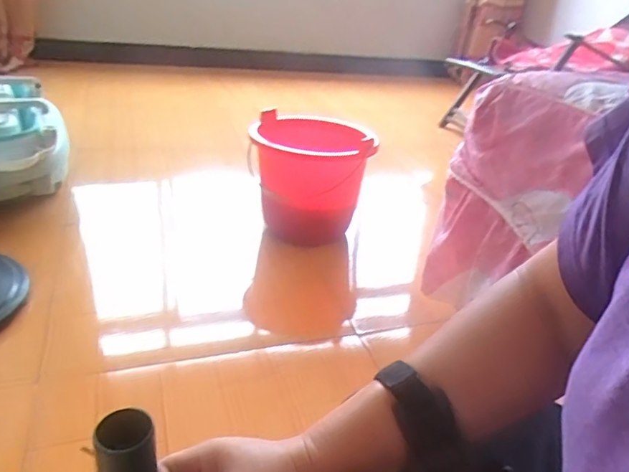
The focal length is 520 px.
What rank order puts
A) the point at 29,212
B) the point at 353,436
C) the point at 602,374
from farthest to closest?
the point at 29,212
the point at 353,436
the point at 602,374

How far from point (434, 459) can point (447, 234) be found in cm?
72.7

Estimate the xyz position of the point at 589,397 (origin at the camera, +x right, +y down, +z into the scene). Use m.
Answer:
(0.124, 0.073, 0.229)

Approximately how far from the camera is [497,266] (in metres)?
0.92

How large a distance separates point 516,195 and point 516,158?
0.06 meters

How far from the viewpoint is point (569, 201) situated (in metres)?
0.75

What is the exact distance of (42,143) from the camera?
1299mm

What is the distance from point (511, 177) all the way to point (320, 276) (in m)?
0.70

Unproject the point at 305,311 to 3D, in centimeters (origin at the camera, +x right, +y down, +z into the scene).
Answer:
(-2.4, 21.9, 150.2)

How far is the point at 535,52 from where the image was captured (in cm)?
250.6

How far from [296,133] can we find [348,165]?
0.26m

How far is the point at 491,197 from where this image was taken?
91.2 cm

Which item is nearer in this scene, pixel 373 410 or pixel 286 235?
pixel 373 410

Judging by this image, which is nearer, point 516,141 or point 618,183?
point 618,183

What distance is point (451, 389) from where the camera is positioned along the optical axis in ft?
1.14

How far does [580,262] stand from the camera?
0.30 m

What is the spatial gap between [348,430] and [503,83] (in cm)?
75.6

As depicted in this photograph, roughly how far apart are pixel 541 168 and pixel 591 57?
2056 mm

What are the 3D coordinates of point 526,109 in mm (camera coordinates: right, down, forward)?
(349, -208, 837)

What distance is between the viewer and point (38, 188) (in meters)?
1.35

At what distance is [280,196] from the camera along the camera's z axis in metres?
1.27

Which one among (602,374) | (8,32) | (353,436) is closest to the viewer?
(602,374)

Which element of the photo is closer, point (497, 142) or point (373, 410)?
point (373, 410)
